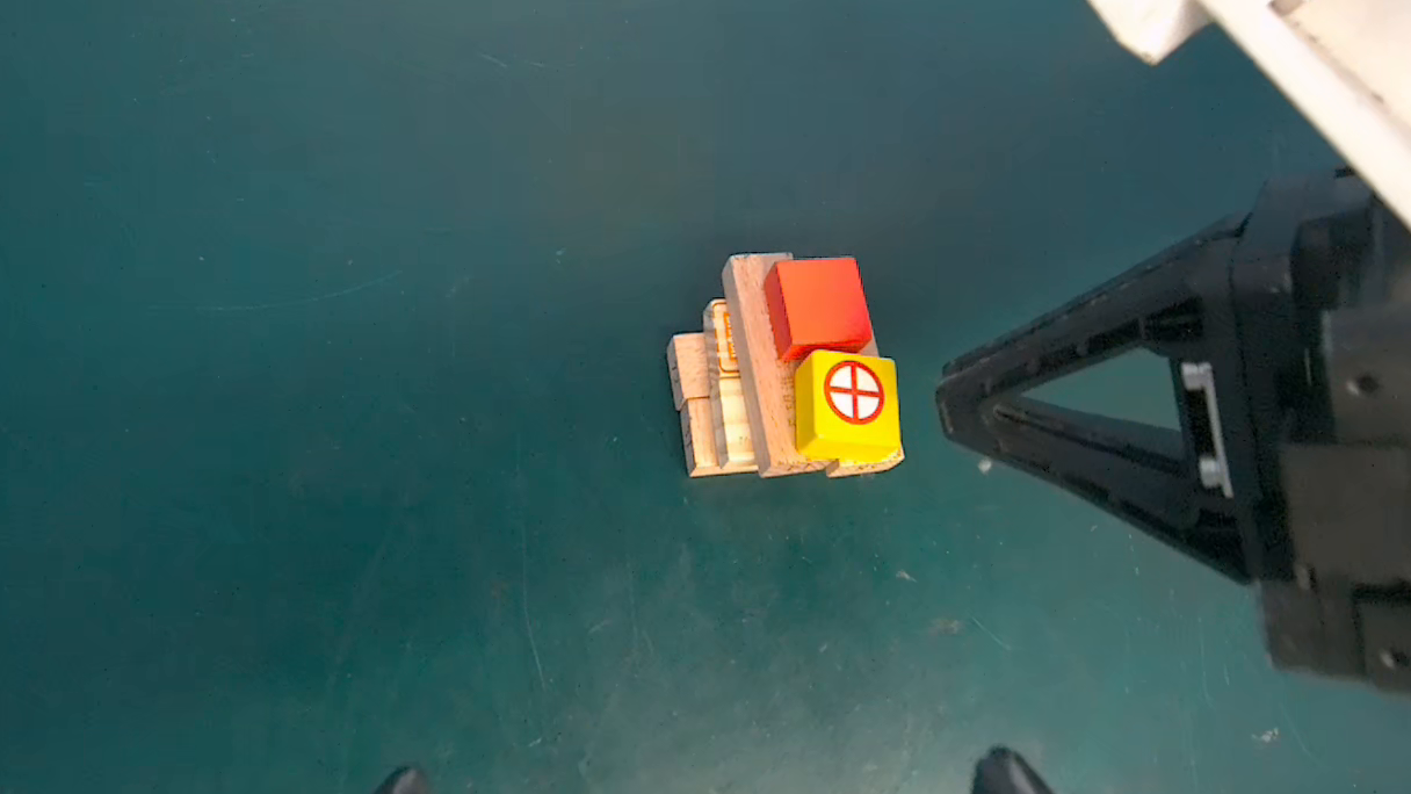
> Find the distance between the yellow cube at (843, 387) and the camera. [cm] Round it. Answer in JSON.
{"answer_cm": 25}
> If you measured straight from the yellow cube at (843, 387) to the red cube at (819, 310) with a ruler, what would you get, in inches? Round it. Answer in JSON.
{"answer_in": 1}
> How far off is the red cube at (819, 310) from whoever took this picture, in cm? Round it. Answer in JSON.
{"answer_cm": 26}
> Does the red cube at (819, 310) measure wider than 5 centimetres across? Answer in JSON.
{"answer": false}
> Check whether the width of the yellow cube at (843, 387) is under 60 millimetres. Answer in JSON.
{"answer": true}
